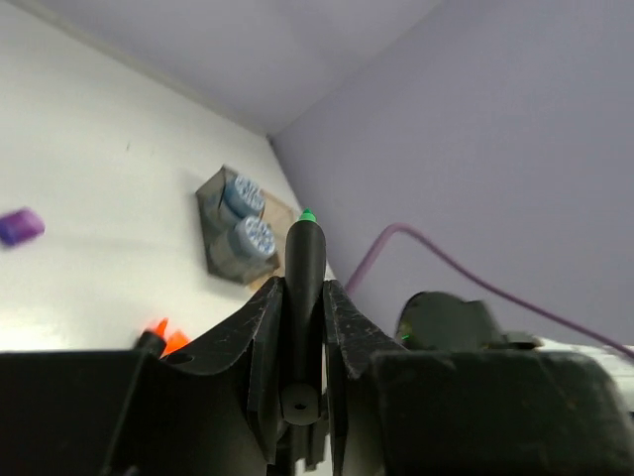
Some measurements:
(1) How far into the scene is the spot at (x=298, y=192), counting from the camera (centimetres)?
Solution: about 99.0 cm
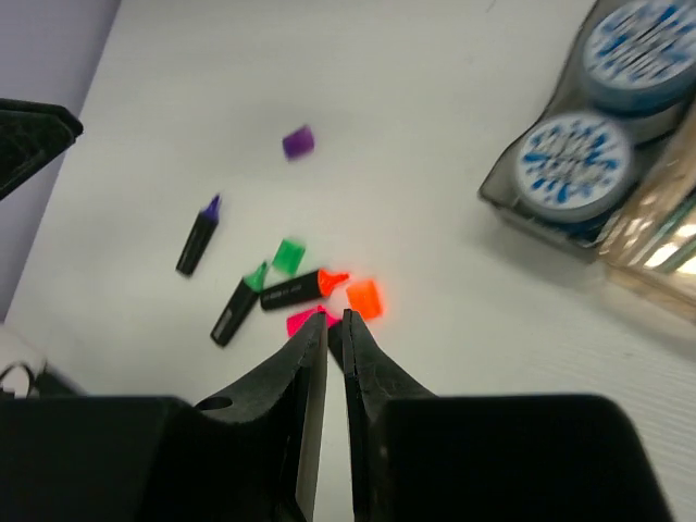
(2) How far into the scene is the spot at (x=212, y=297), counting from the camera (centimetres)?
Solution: about 46.7 cm
